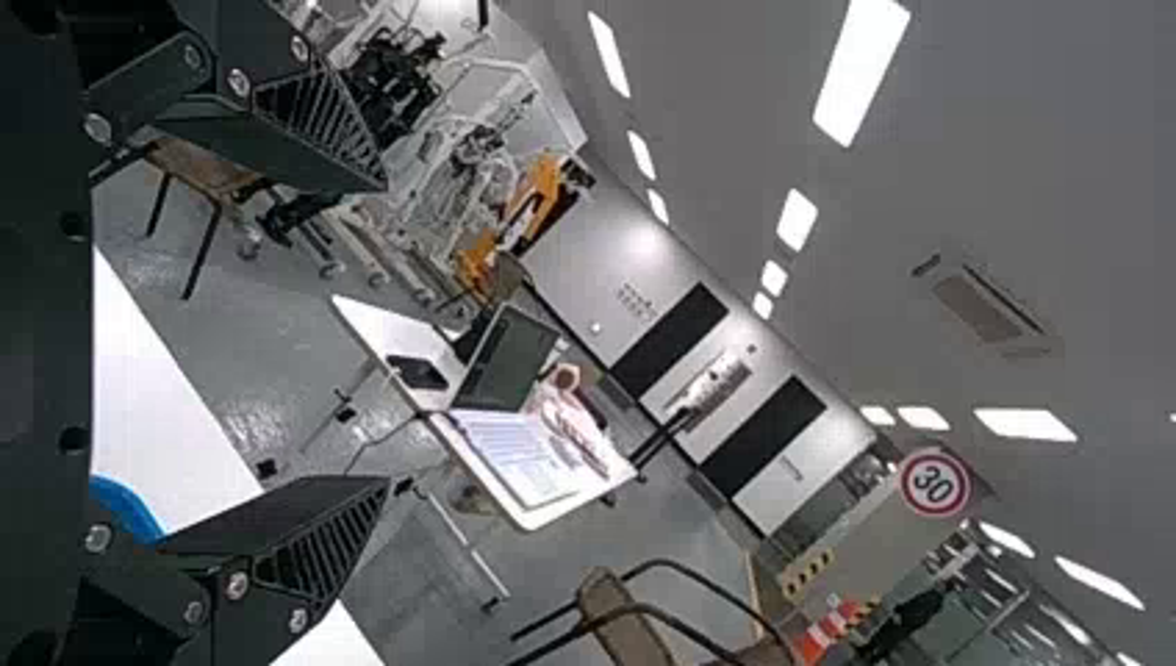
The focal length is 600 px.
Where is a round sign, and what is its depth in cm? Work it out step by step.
Location: (936, 481)
Edge pixels: (902, 484), (969, 484)
Size in the image = 969 − 902 = 67 px
Actual size ≈ 45.7 cm
Distance from the camera = focal length × actual size / size in the image = 600 × 45.7 / 67 = 409.3 cm
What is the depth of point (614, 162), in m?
8.785
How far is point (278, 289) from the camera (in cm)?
283.8
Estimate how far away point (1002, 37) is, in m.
2.166
